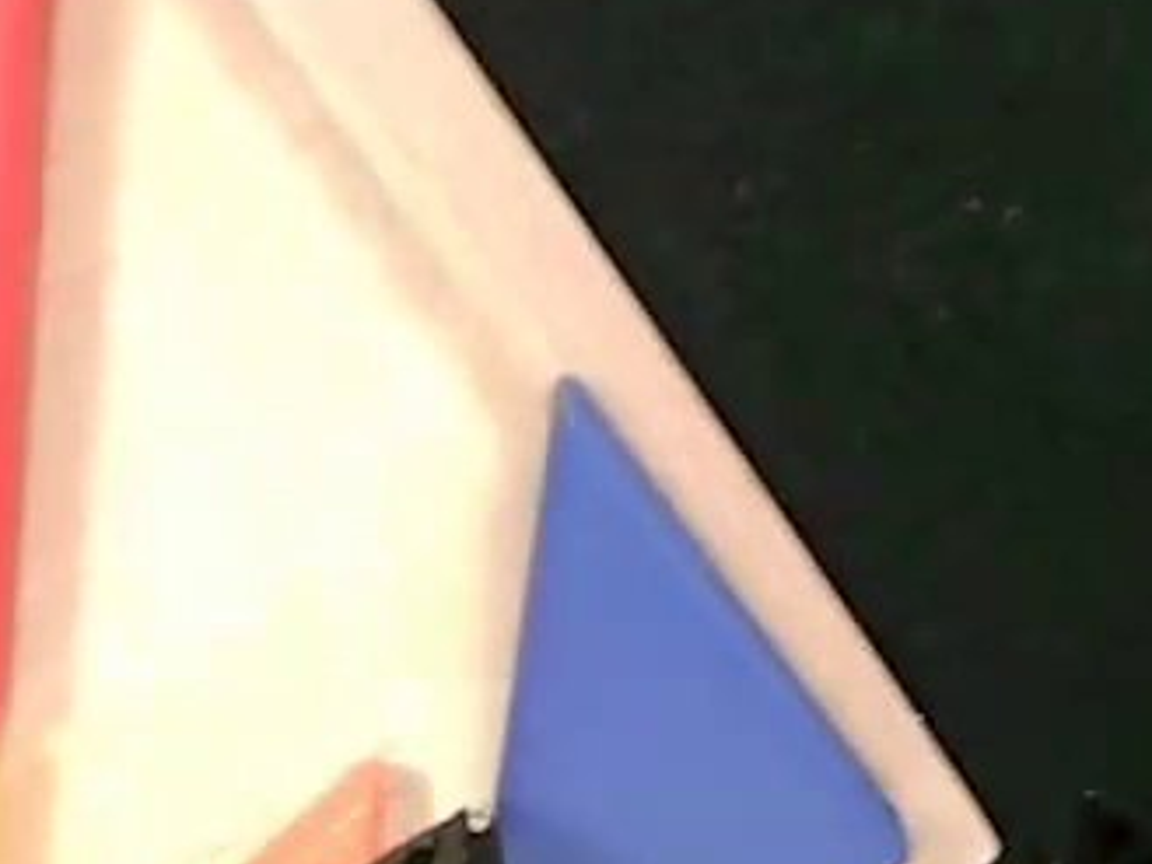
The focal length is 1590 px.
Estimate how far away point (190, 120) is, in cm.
12.2
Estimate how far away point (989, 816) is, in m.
0.155
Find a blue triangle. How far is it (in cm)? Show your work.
Position in the image: (684, 809)
Edges: (505, 743), (884, 794)
Size in the image = √((884 − 505)² + (794 − 743)²) = 382 px
Actual size ≈ 3.6 cm
Depth = focal length × actual size / size in the image = 1590 × 3.6 / 382 = 15.0 cm
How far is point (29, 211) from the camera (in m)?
0.119
